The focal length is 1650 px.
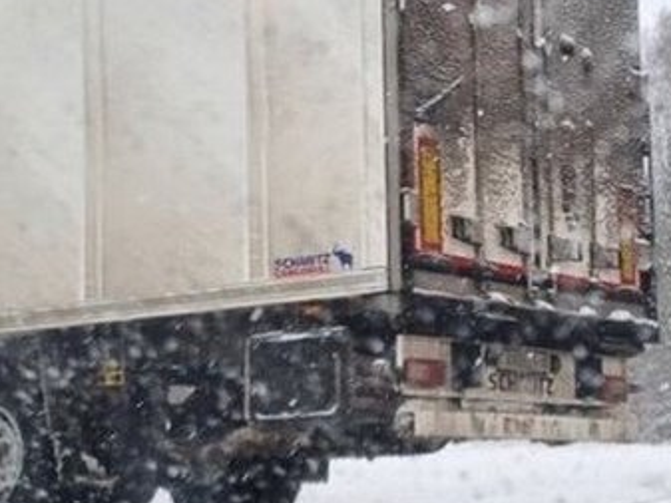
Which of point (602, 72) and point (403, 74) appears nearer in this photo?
point (403, 74)

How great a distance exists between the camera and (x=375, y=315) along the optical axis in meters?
7.52

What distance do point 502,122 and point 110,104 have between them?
2000 mm

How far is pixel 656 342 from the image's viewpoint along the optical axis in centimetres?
944

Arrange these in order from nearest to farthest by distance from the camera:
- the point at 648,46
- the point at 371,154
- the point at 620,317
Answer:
the point at 371,154 → the point at 620,317 → the point at 648,46

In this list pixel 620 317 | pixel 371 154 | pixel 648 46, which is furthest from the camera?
pixel 648 46

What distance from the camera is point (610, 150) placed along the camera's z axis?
9.03 m

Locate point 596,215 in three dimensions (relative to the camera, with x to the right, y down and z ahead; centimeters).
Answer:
(141, -20, 886)

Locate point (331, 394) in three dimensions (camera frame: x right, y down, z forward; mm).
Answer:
(-18, 655, 7532)

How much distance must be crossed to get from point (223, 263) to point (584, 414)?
214cm

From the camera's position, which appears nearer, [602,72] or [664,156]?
[602,72]

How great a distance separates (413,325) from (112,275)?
5.64 ft

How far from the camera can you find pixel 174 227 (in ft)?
26.8

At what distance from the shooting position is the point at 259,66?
308 inches

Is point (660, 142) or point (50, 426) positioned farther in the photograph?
point (660, 142)

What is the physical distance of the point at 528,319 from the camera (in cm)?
824

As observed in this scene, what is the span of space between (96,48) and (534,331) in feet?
8.77

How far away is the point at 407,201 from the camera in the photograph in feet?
24.4

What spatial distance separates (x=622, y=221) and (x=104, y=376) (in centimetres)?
294

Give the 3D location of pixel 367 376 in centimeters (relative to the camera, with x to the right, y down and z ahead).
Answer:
(15, 57, 752)

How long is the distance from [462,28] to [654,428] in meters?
3.64

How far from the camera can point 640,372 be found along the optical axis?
1033cm

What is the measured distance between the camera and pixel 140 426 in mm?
8796
